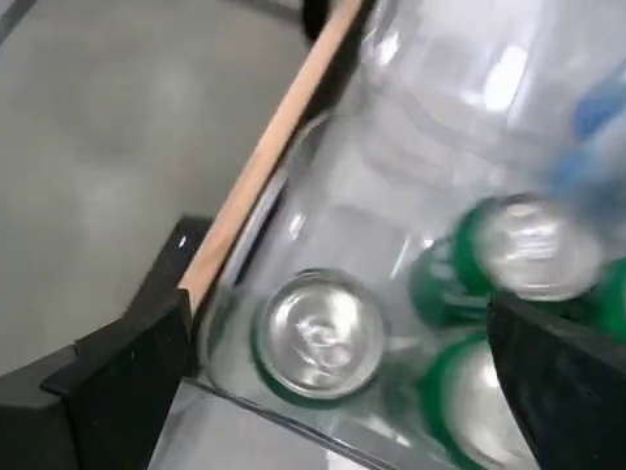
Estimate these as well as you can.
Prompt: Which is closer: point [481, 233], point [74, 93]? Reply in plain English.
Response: Point [481, 233], it seems.

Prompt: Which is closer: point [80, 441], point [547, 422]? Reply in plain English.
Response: Point [80, 441], it seems.

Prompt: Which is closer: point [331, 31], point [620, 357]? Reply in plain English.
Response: Point [620, 357], it seems.

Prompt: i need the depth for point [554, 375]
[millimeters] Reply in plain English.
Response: The camera is 81 millimetres from point [554, 375].

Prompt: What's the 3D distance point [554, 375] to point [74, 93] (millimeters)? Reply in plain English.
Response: Best guess: 1361 millimetres.

